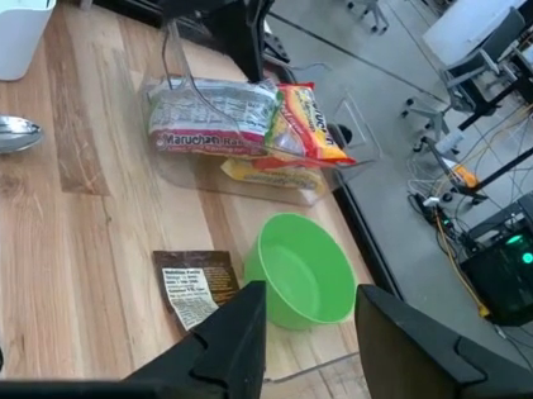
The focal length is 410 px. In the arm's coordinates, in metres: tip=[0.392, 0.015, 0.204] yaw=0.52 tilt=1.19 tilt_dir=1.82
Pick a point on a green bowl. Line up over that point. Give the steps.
Green bowl: pixel (304, 269)
Spot straight below the gripper: below the image
Gap right in the image ≈ 0.168 m
Gap up in the image ≈ 0.216 m
Image right, in the arm's axes = (cos(yaw), sin(yaw)) = (cos(0.52), sin(0.52)) = (0.868, 0.497)
Image up, in the arm's axes = (-sin(yaw), cos(yaw)) = (-0.497, 0.868)
Move = gap right * image right + gap up * image up = 0.168 * (0.868, 0.497) + 0.216 * (-0.497, 0.868) = (0.038, 0.271) m
Target = tip + move = (0.392, 0.015) + (0.038, 0.271) = (0.430, 0.286) m
Length of the move = sqrt(0.038^2 + 0.271^2) = 0.274 m
Lined up before moving (within 0.02 m)? 0.274 >= 0.02, so no
